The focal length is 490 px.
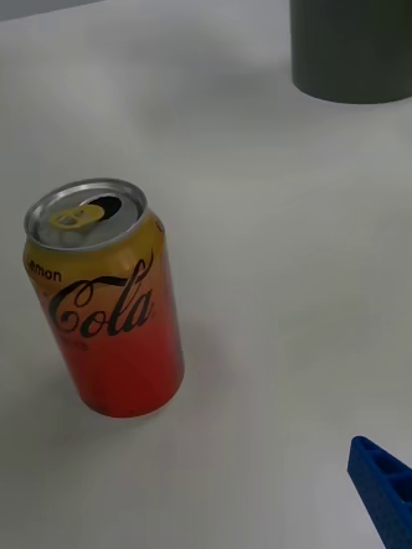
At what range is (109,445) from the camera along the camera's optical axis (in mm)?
254

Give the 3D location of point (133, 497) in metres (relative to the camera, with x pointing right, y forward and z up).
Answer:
(-0.036, 0.232, -0.111)

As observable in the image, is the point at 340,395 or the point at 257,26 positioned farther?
the point at 257,26

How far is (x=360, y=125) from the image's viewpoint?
0.519 metres

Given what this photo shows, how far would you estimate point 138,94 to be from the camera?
0.618 metres

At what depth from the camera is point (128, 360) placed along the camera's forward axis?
0.235 metres

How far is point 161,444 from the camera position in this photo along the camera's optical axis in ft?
0.835

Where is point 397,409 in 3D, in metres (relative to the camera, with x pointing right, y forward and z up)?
(0.105, 0.269, -0.074)

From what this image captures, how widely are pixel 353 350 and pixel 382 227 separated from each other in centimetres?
13.1

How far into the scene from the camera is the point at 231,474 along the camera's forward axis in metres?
0.241

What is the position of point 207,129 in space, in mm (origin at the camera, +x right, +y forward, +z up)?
(1, 537, 154)

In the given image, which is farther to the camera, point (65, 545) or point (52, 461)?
point (52, 461)

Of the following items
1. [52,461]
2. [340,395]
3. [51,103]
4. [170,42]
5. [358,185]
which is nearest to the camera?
[52,461]

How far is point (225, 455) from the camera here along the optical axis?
0.249 meters

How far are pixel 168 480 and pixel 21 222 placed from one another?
10.73 inches

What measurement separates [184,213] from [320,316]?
155mm

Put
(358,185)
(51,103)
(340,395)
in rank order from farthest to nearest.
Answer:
(51,103) > (358,185) > (340,395)

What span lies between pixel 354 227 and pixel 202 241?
0.119 m

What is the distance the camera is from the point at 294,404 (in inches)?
10.73

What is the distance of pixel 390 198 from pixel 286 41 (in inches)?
15.96

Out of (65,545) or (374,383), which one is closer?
(65,545)

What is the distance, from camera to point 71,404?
27.5 cm
